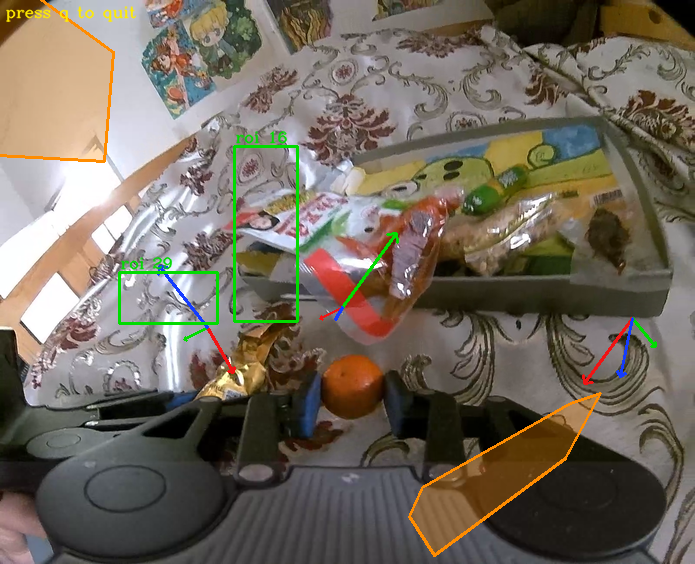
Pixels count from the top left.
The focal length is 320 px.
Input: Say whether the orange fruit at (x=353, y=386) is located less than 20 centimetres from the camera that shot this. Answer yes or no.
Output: yes
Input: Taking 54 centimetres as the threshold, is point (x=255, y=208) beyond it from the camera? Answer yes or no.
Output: no
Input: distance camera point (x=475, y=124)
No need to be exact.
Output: about 39 centimetres
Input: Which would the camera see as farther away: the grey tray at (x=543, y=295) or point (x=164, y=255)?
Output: point (x=164, y=255)
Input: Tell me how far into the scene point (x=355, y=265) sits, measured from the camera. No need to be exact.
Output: about 18 centimetres
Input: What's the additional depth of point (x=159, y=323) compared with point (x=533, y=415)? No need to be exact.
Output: about 20 centimetres
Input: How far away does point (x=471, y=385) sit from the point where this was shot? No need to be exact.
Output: about 16 centimetres
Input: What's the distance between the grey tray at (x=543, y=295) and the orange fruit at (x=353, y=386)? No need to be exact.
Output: about 11 centimetres
